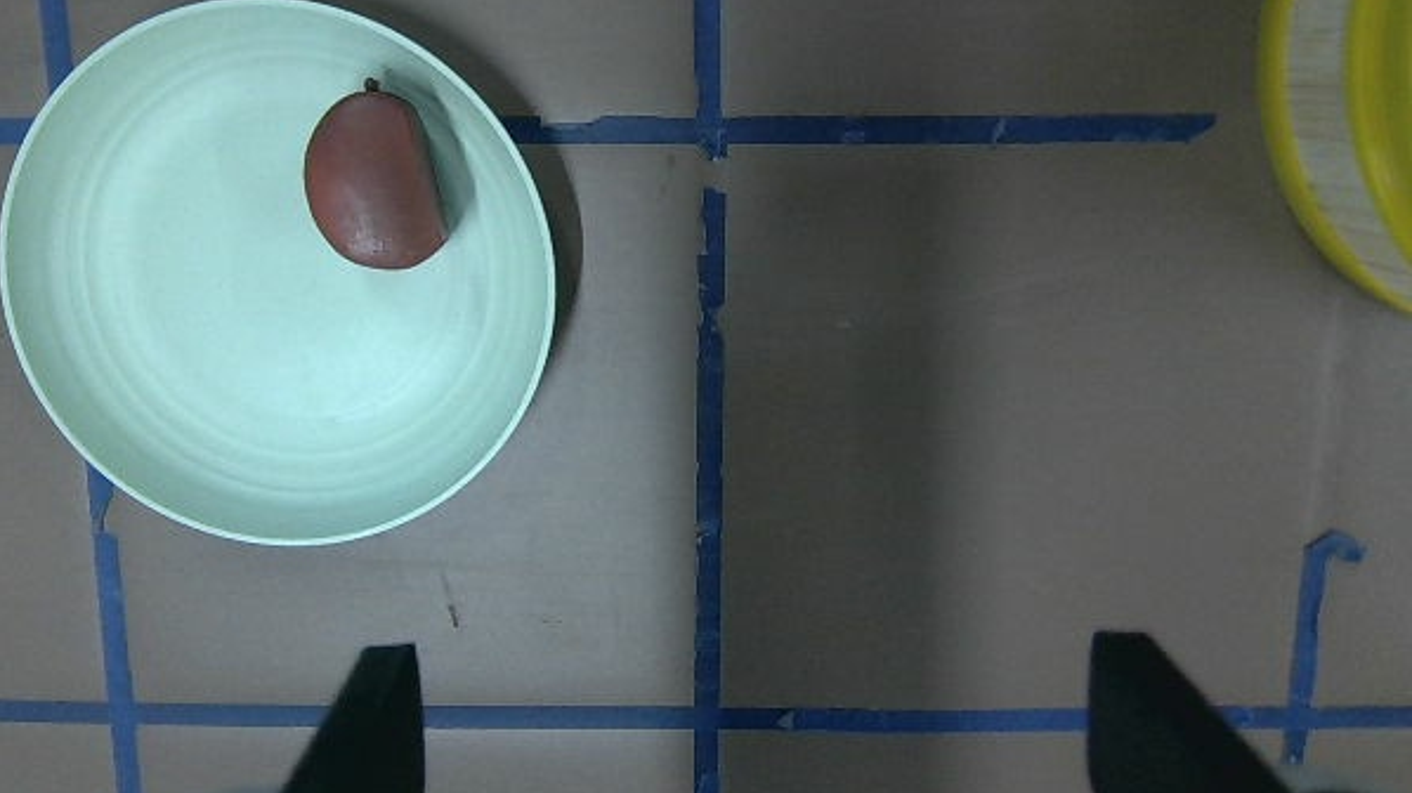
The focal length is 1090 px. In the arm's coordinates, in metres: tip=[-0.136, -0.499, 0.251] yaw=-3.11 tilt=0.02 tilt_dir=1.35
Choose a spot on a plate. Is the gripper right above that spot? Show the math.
Plate: at (270, 390)
Spot straight below the gripper: (704, 335)
Offset right in the image ≈ -0.168 m
Offset up in the image ≈ -0.018 m
Image right, in the arm's axes = (cos(yaw), sin(yaw)) = (cos(-3.11), sin(-3.11)) = (-1.000, -0.032)
Image up, in the arm's axes = (-sin(yaw), cos(yaw)) = (0.032, -1.000)
Move = offset right · image right + offset up · image up = -0.168 · (-1.000, -0.032) + (-0.018) · (0.032, -1.000) = (0.167, 0.023) m
Goal = tip + move = (-0.136, -0.499) + (0.167, 0.023) = (0.031, -0.476) m
Distance to move = √(0.167² + 0.023²) = 0.169 m
Lined up (within 0.02 m)? 0.169 ≥ 0.02, so no
